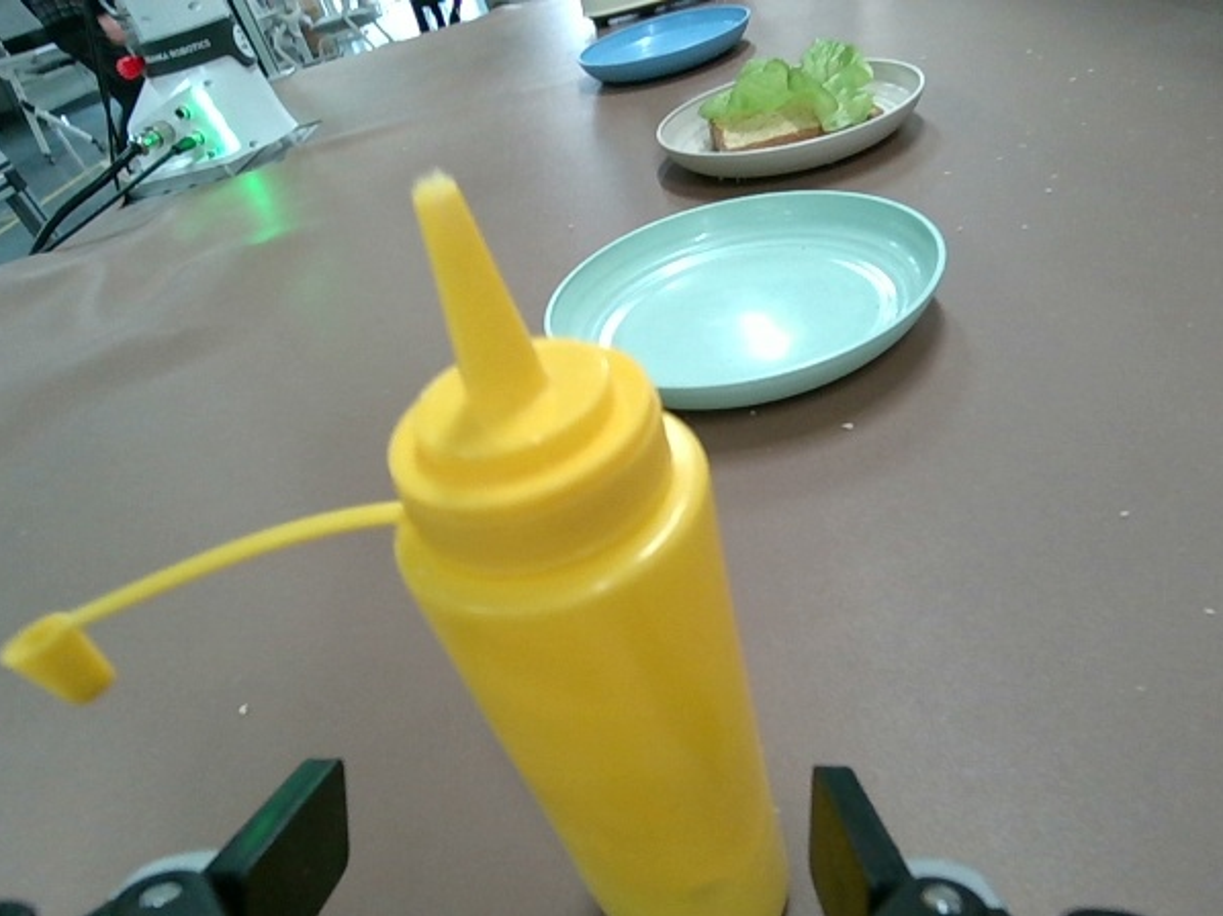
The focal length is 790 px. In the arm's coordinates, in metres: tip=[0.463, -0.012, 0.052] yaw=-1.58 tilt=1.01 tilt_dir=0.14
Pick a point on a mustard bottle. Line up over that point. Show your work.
Mustard bottle: pixel (585, 675)
Spot straight below the gripper: (587, 781)
Gap right in the picture ≈ 0.019 m
Gap up in the picture ≈ -0.022 m (measured parallel to the ground, though from here the point appears above the landing spot)
Picture right, in the arm's axes = (cos(yaw), sin(yaw)) = (cos(-1.58), sin(-1.58)) = (-0.009, -1.000)
Picture up, in the arm's axes = (-sin(yaw), cos(yaw)) = (1.000, -0.009)
Move = gap right * picture right + gap up * picture up = 0.019 * (-0.009, -1.000) + (-0.022) * (1.000, -0.009) = (-0.022, -0.019) m
New position = tip + move = (0.463, -0.012) + (-0.022, -0.019) = (0.441, -0.031) m
Distance to move = sqrt((-0.022)^2 + (-0.019)^2) = 0.029 m
Lined up to begin with (within 0.02 m)? 0.029 >= 0.02, so no
